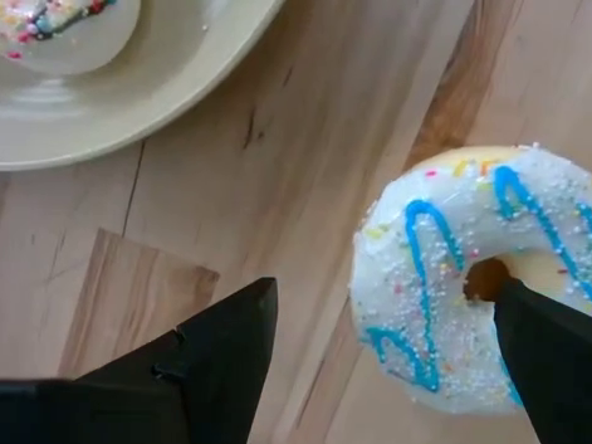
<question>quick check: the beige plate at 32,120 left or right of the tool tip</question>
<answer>left</answer>
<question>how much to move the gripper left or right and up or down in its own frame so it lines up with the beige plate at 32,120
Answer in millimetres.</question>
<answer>103 to the left, 46 up</answer>
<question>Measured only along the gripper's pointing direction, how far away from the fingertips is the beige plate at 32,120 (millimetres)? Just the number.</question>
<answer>22</answer>
